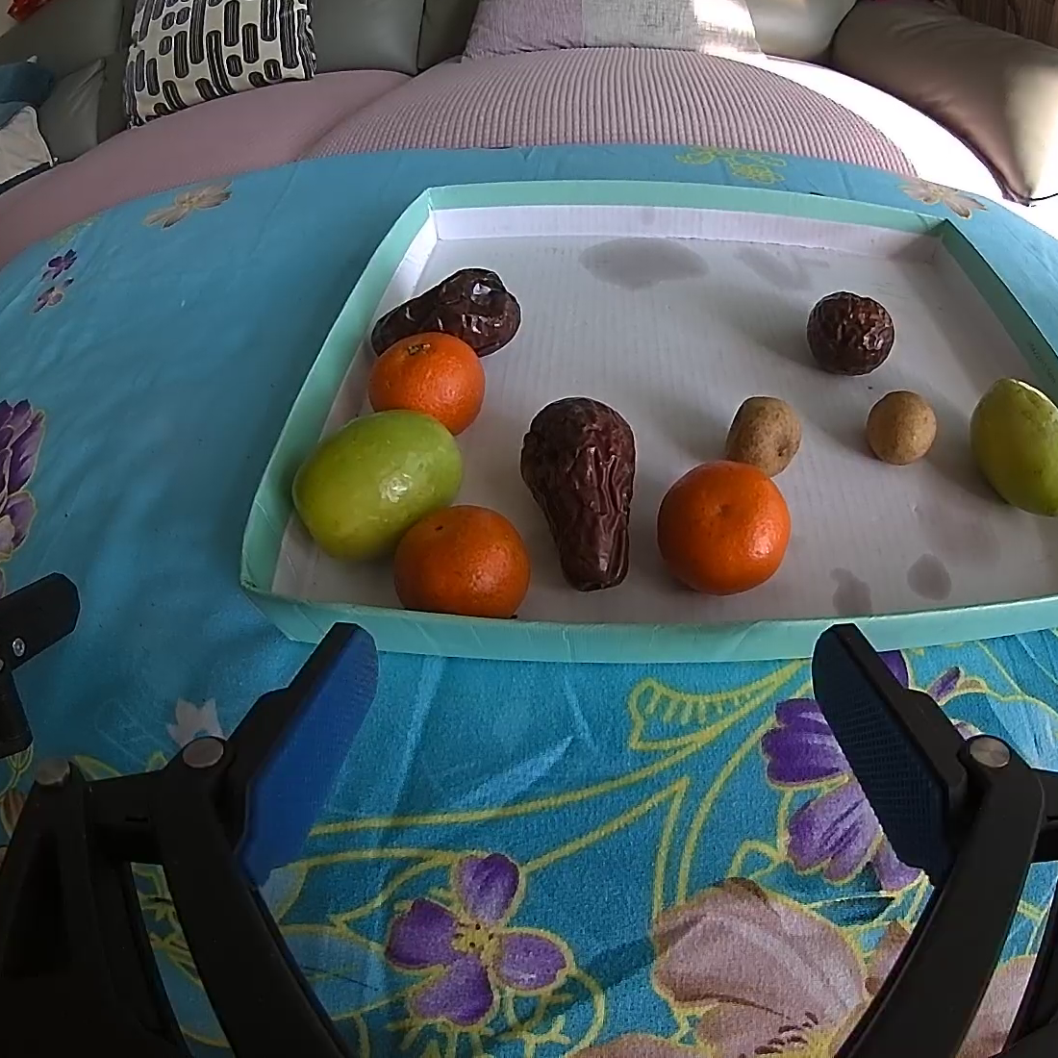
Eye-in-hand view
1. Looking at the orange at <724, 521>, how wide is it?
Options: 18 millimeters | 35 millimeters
35 millimeters
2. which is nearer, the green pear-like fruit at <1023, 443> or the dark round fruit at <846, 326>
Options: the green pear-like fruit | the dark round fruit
the green pear-like fruit
